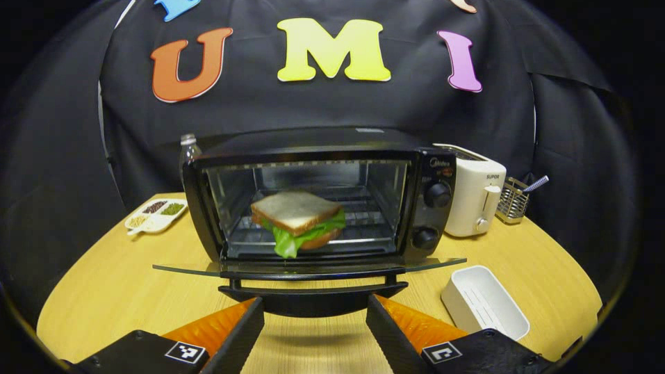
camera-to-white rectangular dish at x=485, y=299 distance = 19.9 cm
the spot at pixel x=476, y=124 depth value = 63.8 cm
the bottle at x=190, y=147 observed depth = 35.1 cm
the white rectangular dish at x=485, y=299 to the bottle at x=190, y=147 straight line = 55.1 cm
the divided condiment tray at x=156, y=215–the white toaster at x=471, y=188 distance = 65.3 cm
